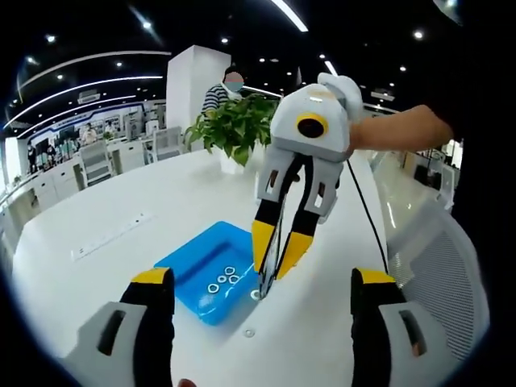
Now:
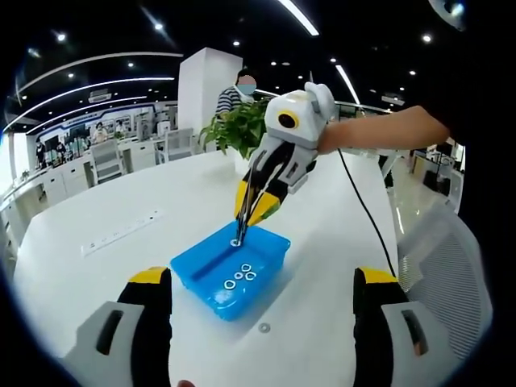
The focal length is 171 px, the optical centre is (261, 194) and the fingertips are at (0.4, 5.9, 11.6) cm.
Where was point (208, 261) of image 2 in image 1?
[192, 264]
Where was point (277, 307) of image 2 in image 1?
[263, 310]
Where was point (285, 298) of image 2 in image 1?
[269, 301]
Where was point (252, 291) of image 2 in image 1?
[235, 295]
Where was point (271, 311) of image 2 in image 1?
[255, 315]
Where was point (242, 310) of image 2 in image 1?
[225, 315]
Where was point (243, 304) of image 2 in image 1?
[226, 308]
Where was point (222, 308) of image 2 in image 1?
[204, 314]
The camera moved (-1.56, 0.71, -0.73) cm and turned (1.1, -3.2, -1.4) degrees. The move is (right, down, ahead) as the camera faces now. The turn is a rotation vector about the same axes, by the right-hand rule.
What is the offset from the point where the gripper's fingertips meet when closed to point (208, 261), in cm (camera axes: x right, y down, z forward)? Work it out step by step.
Match in image 1: (192, 264)
Lens distortion: too large to triangulate
Estimated depth ~ 28.1 cm
Right of the camera ~ -9.6 cm
Down from the camera ~ 12.2 cm
From the fingertips = (right, down, depth) - fingertips = (-9.6, 12.2, 28.1) - (0.4, 5.9, 11.6) = (-10.0, 6.3, 16.5) cm
Between the fingers? no
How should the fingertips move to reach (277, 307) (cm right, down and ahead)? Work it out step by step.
Match in image 1: (263, 310)
Lens distortion: too large to triangulate
Estimated depth ~ 21.3 cm
Right of the camera ~ 2.5 cm
Down from the camera ~ 16.9 cm
From the fingertips = (right, down, depth) - fingertips = (2.5, 16.9, 21.3) - (0.4, 5.9, 11.6) = (2.1, 11.0, 9.7) cm
Between the fingers? no
